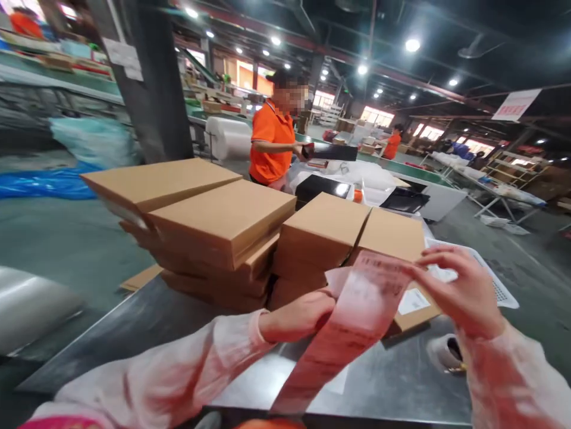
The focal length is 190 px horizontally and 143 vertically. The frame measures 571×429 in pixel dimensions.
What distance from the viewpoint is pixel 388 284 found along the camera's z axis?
0.214 metres

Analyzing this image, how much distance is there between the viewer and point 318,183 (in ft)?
2.986

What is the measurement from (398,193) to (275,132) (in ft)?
2.830

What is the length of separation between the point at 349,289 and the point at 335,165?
1.958 m

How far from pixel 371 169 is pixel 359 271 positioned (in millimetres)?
1873

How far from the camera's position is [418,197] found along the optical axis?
968 millimetres

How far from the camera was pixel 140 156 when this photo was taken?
2.749m

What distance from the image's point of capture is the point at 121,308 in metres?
0.613

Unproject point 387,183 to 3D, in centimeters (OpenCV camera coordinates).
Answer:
(88.9, -37.4, 151.3)

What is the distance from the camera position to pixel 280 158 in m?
1.342

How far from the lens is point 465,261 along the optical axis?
0.155 m

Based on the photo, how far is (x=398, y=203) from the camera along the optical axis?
1.048 meters

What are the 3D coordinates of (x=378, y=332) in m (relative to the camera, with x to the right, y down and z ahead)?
(0.115, 0.199, 0.214)

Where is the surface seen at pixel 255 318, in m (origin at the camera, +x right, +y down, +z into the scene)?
(-0.034, 0.171, 0.256)

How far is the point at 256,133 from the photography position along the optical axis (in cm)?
117.3

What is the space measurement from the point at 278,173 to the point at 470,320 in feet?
4.607

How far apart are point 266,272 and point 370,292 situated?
0.308 m

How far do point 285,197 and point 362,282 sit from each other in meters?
0.278
